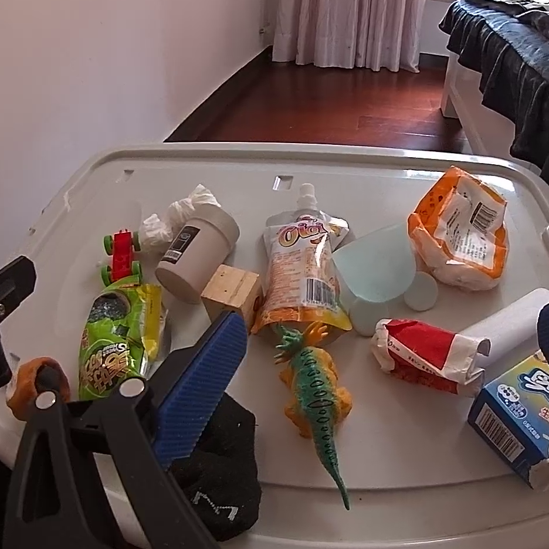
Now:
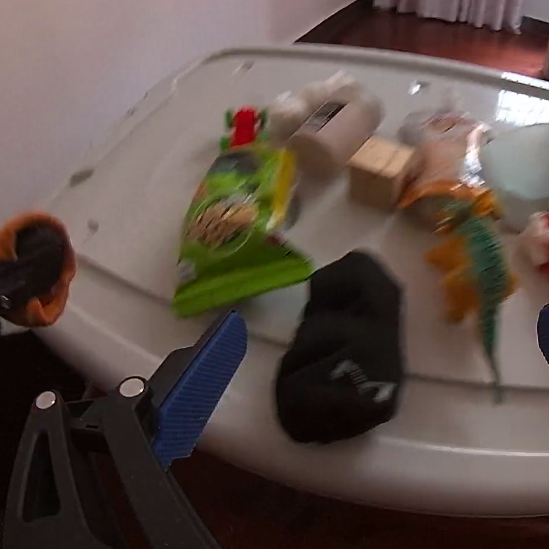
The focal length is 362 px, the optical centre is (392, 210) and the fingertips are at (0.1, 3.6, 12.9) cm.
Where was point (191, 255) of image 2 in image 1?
[87, 398]
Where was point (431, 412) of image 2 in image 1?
[296, 513]
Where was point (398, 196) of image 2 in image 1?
[251, 320]
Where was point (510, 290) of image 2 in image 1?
[343, 414]
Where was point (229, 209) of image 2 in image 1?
[106, 358]
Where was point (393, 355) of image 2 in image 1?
[247, 476]
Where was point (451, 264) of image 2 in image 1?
[291, 392]
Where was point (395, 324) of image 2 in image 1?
[251, 446]
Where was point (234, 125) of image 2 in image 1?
[112, 253]
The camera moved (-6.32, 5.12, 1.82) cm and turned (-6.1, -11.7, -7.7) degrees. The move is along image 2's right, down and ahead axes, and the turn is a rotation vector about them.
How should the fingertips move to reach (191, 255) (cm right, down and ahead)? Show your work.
In image 1: (87, 398)
Lens distortion: too large to triangulate
Estimated depth ≈ 17.0 cm
Right of the camera ≈ -10.7 cm
Down from the camera ≈ 2.4 cm
Offset = (right, down, depth) - fingertips = (-10.7, 2.4, 17.0) - (0.1, 3.6, 12.9) = (-10.8, -1.2, 4.1) cm
Between the fingers? no
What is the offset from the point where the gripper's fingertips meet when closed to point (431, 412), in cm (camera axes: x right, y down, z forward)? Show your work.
In image 1: (296, 513)
Lens distortion: too large to triangulate
Estimated depth ≈ 15.6 cm
Right of the camera ≈ 1.9 cm
Down from the camera ≈ 9.9 cm
Offset = (right, down, depth) - fingertips = (1.9, 9.9, 15.6) - (0.1, 3.6, 12.9) = (1.8, 6.3, 2.7) cm
Between the fingers? no
